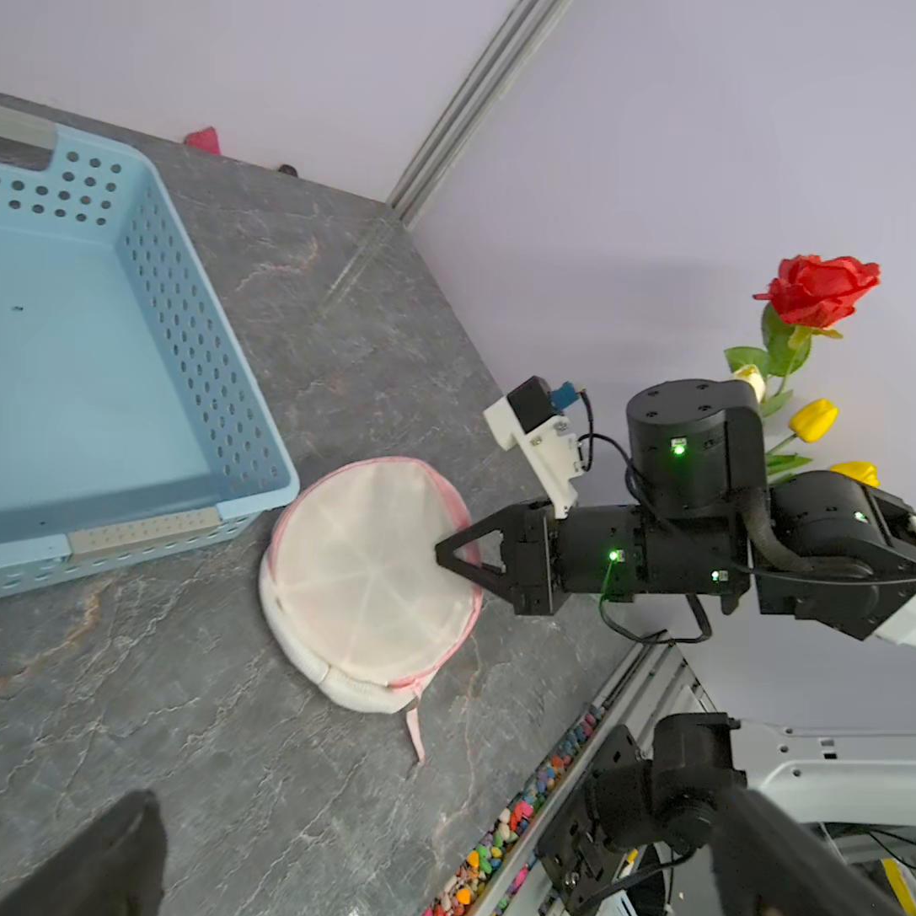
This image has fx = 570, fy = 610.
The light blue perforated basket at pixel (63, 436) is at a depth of 37.9cm.
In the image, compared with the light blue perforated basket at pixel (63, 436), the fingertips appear lower.
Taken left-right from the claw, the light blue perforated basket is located 24.6cm to the left.
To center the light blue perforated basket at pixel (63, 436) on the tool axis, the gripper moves 24.6cm to the left and 4.8cm down.
